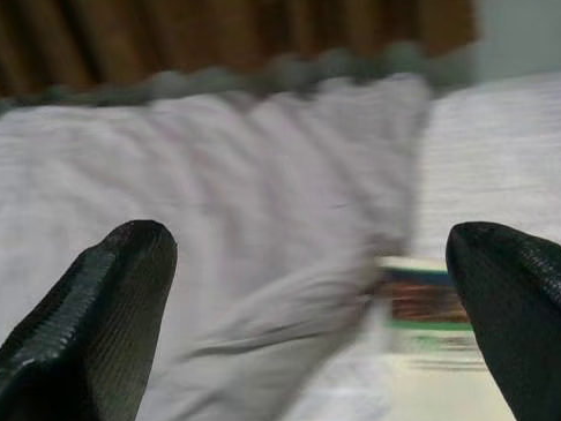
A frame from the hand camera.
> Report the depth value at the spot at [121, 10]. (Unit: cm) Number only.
108.0
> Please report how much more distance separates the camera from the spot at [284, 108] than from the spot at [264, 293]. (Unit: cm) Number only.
53.6
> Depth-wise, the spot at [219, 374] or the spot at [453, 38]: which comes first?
spot at [219, 374]
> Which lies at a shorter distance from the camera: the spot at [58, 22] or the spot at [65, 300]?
spot at [65, 300]
